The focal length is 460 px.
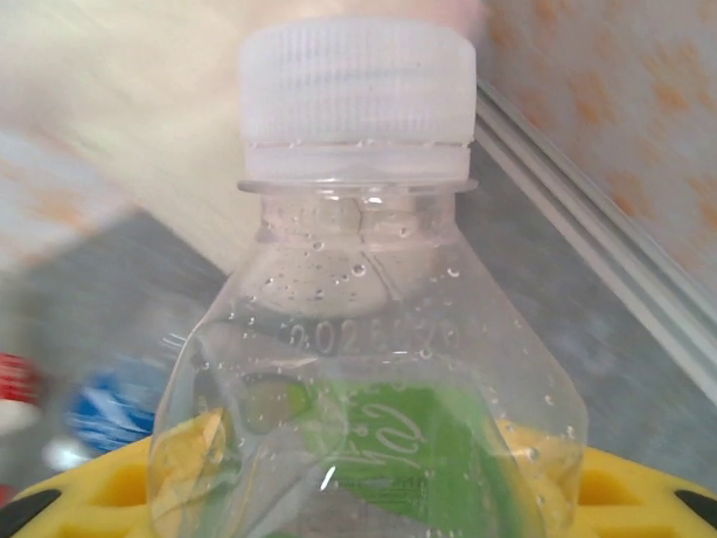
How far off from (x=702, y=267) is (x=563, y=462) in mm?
373

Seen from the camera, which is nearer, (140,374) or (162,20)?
(162,20)

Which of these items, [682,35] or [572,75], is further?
[572,75]

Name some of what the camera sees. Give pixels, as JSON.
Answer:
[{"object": "clear white-capped bottle", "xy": [357, 344]}]

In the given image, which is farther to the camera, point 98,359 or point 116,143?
point 98,359

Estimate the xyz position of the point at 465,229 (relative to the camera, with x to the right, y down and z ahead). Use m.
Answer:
(0.094, -0.034, 0.399)

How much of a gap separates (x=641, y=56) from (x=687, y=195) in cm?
10.8

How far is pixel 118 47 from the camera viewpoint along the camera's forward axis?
151 millimetres

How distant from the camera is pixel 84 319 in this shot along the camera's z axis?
0.458 m

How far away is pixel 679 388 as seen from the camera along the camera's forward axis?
0.297 meters

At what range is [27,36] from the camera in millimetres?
145

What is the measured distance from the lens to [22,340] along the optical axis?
18.30 inches

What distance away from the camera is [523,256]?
0.371 meters

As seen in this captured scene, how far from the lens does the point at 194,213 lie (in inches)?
9.70

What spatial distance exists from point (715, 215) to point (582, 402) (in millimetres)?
173

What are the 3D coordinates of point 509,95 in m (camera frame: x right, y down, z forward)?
(0.169, -0.194, 0.506)

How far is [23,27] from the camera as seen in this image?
0.466 ft

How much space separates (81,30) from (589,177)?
0.429 m
